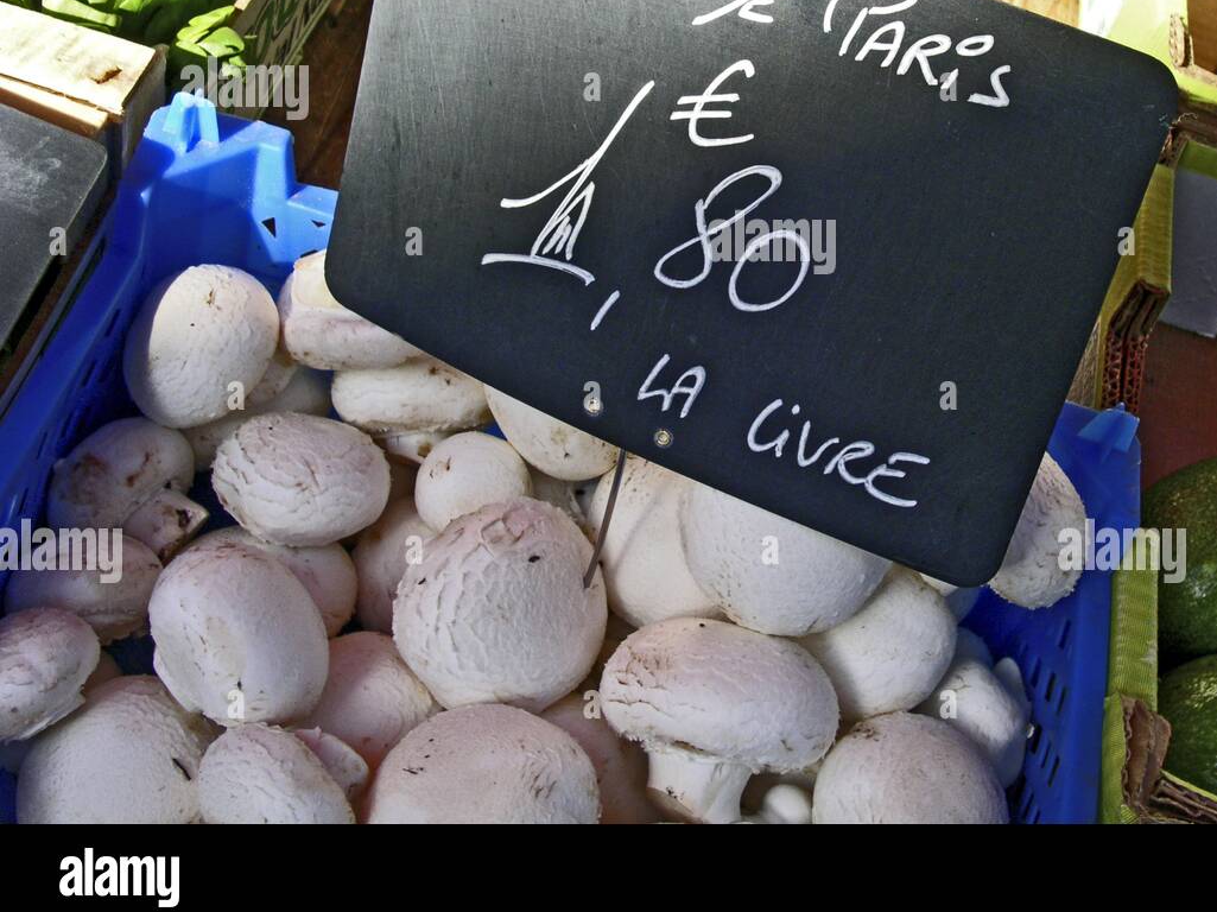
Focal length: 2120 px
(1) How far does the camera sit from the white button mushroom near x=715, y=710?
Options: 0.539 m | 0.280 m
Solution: 0.539 m
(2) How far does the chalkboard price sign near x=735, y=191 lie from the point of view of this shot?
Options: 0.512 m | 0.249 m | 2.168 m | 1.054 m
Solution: 0.512 m
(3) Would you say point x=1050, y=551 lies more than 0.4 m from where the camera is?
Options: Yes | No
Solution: Yes
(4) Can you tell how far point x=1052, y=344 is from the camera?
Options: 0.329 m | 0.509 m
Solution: 0.509 m
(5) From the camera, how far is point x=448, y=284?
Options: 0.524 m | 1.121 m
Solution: 0.524 m
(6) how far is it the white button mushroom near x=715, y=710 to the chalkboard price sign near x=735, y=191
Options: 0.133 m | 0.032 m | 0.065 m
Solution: 0.133 m
